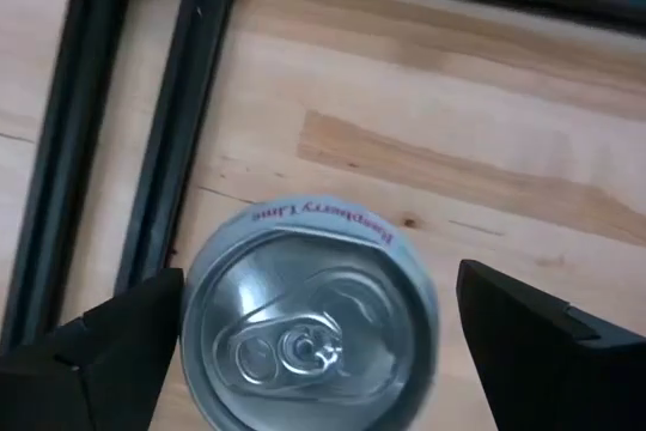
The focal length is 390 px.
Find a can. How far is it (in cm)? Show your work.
Location: (309, 333)
Opposite edges: (184, 313), (437, 313)
Span in the image = 437 - 184 = 253 px
Physical span: about 6.1 cm
Depth = focal length * physical span / span in the image = 390 * 6.1 / 253 = 9.4 cm
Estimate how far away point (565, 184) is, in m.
0.186
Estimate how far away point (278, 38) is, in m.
0.189
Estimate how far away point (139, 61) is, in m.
0.190
